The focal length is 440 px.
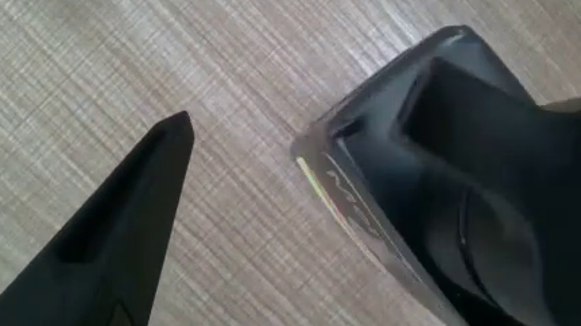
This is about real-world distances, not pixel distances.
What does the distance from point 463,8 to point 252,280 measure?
13.5cm

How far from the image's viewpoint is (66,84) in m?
0.170

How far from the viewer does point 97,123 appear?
17.1 centimetres

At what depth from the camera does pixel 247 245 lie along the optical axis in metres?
0.174

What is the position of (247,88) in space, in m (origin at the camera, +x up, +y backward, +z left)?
(0.029, -0.169, 0.016)

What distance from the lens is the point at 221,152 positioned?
0.171 meters

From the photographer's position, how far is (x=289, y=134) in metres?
0.170

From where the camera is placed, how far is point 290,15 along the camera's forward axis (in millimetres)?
166

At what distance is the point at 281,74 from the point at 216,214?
5.9cm

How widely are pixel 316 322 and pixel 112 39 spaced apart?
134 mm

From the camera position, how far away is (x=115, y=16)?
168 millimetres

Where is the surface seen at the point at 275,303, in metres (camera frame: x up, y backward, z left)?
(-0.055, -0.176, 0.005)

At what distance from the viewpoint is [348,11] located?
16.6cm

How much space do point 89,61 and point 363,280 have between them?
13.4cm

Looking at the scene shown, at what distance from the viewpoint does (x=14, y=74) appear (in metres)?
0.170

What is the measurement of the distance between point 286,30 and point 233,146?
49 millimetres

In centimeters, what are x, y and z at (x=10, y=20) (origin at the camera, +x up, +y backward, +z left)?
(5.2, -16.9, 10.3)

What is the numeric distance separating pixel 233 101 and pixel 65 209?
0.076 metres
